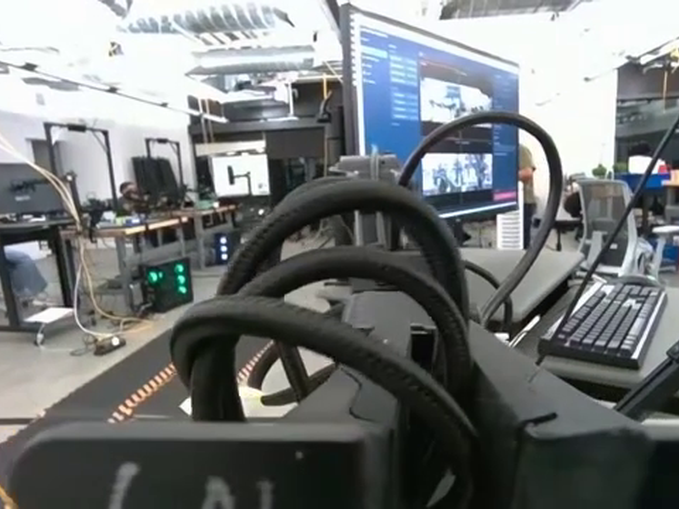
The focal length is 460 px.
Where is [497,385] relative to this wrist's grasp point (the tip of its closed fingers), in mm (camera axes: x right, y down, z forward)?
(4, 0, -41)

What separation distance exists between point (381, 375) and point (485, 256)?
1285mm

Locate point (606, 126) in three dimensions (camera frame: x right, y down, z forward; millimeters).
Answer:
(3304, -1590, 5399)

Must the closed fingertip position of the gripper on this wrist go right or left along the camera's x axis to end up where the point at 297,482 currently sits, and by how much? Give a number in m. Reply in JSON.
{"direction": "left", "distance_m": 0.023}

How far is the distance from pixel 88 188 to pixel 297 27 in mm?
2939

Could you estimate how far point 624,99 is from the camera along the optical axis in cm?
538.2

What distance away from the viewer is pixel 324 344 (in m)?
0.061

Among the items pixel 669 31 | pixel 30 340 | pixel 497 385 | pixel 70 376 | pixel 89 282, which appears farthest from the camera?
pixel 669 31

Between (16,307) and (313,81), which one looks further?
(313,81)

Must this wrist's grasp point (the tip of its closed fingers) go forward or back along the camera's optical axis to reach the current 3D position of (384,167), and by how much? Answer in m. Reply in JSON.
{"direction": "forward", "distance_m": 0.357}

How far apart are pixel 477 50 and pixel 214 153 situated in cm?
565.3

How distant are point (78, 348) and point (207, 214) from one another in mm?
2615

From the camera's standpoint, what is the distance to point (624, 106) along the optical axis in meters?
5.380

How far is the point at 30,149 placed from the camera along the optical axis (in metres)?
5.324

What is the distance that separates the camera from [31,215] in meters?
4.212

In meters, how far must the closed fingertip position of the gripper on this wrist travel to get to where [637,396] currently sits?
0.443

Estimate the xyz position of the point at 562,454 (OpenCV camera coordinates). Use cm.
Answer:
(2.3, 2.1, 4.5)

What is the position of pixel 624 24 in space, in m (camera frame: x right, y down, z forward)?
(3.381, -2.734, 5.142)

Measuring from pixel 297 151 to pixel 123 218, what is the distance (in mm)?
2365

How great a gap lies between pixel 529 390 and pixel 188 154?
6725mm

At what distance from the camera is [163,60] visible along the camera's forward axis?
5.949 meters

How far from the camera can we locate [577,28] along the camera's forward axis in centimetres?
519.5

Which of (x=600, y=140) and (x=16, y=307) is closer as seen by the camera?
(x=16, y=307)

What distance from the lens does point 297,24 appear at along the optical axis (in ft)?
16.657

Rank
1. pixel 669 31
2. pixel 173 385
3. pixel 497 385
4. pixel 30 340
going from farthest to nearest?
pixel 669 31
pixel 30 340
pixel 173 385
pixel 497 385

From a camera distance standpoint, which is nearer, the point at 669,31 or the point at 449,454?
the point at 449,454

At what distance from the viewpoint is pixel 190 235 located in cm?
632.0
